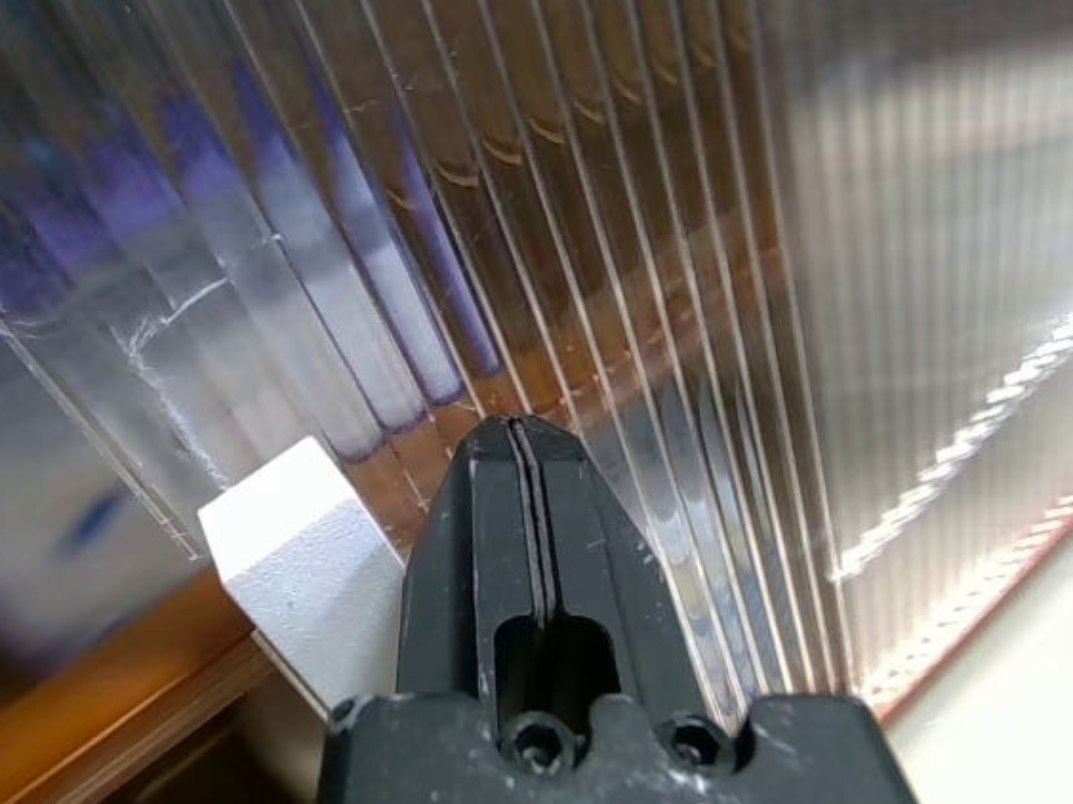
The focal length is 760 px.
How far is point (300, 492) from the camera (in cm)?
9.8
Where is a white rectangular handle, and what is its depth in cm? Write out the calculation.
Pixel: (302, 562)
Edges: (256, 624), (385, 536)
Size in the image = √((385 - 256)² + (624 - 536)²) = 156 px
Real size ≈ 1.9 cm
Depth = focal length × real size / size in the image = 760 × 1.9 / 156 = 9.3 cm
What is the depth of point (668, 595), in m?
0.075
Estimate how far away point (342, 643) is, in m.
0.095
